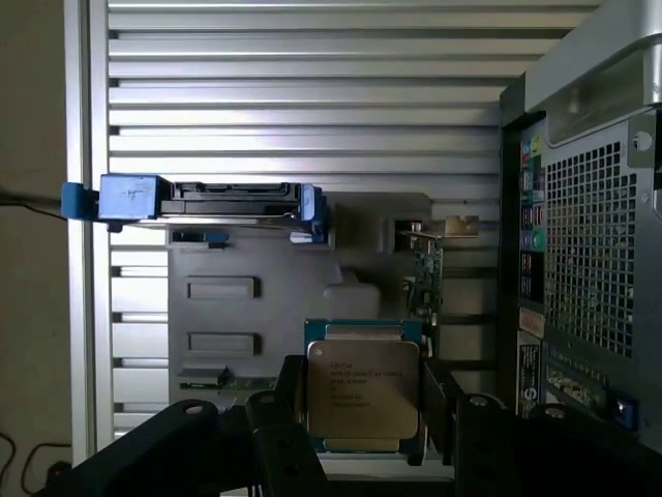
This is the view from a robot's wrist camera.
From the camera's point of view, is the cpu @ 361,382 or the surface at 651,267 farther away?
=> The surface at 651,267
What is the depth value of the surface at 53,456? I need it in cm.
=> 121cm
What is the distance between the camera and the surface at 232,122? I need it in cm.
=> 34cm
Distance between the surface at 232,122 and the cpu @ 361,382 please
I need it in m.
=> 0.27m
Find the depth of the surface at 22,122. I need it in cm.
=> 117cm
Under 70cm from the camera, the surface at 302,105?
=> Yes
